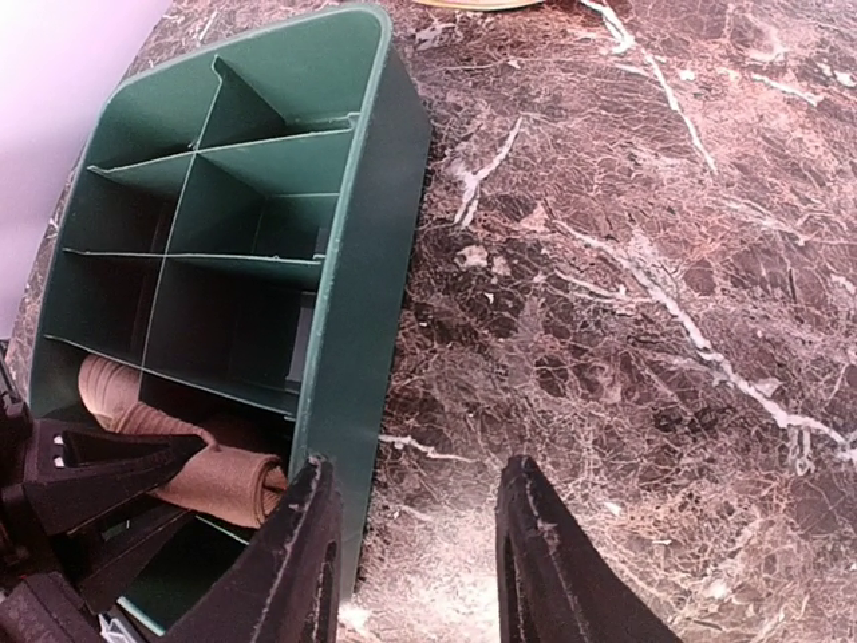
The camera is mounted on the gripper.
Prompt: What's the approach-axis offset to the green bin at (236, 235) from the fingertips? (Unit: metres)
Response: Estimated 0.186 m.

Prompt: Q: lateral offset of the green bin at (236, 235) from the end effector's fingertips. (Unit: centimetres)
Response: 10.9 cm to the left to line up with the green bin at (236, 235).

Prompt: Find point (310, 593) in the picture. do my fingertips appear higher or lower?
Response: The fingertips are higher in the picture.

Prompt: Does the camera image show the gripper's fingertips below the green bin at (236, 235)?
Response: Yes.

